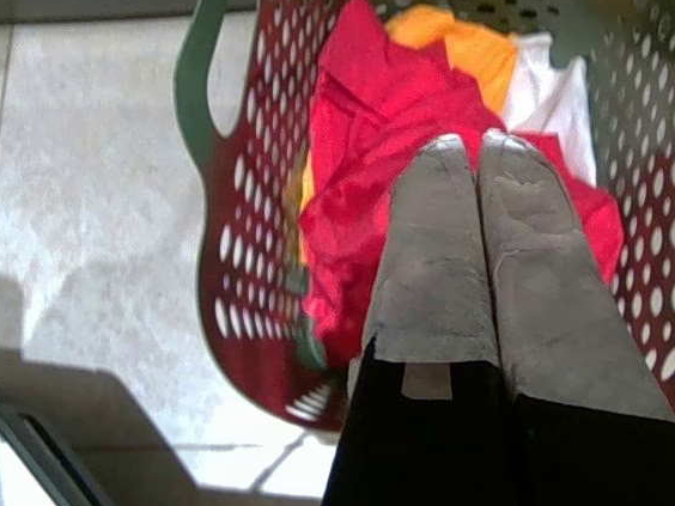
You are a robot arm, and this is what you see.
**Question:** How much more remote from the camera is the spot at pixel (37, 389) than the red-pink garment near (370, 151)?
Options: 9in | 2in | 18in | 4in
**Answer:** 4in

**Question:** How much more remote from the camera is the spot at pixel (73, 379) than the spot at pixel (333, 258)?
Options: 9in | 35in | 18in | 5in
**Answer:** 5in

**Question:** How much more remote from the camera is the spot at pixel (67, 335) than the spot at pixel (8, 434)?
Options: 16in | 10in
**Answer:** 10in

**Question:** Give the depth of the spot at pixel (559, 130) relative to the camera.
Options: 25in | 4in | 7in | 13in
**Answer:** 25in

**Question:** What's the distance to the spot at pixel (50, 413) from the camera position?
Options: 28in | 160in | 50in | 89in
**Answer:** 28in

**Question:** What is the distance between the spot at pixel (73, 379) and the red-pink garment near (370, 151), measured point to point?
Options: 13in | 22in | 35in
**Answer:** 13in

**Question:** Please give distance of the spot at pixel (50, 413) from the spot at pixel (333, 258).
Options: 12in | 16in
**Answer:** 12in

